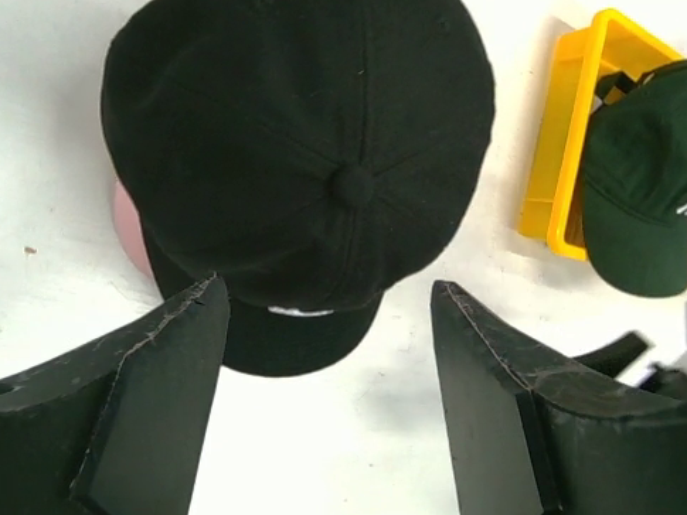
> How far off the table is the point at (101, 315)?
0.0 inches
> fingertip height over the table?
11.2 inches
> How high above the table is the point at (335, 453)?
0.0 inches
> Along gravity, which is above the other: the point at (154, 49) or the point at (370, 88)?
the point at (370, 88)
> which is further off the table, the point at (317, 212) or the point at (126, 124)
the point at (317, 212)
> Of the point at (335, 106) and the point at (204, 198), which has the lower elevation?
the point at (204, 198)
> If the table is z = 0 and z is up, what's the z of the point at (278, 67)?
8.8 inches
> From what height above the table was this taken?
16.3 inches
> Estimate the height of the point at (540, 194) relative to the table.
1.0 inches
